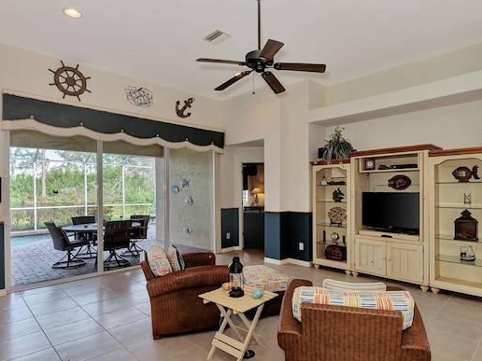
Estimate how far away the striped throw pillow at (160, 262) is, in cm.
308.0
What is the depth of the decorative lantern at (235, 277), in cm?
273.8
